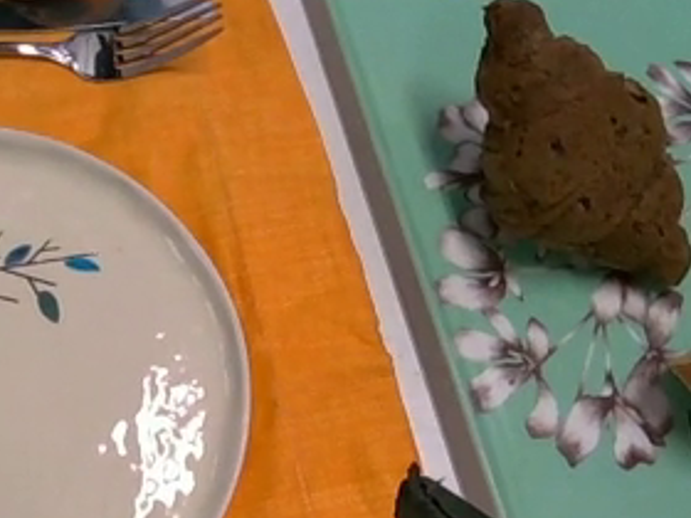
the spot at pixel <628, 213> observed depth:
374 millimetres
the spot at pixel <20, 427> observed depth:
326 millimetres
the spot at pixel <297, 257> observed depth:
376 millimetres
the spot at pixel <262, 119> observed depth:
405 millimetres
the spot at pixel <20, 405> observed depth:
330 millimetres
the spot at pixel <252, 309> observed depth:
364 millimetres
